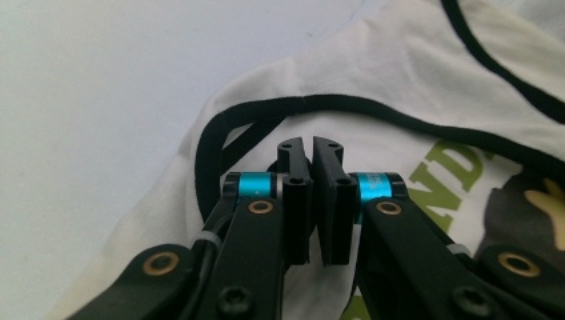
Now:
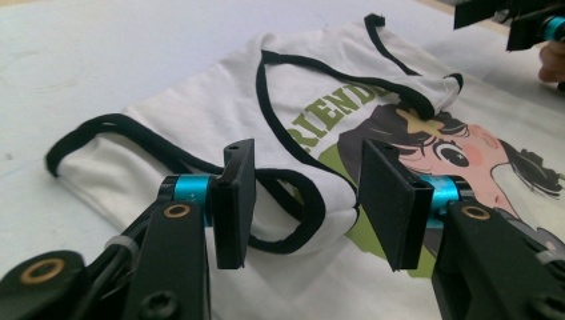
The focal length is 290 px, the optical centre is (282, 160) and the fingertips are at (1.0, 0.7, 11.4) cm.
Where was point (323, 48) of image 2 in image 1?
[376, 71]
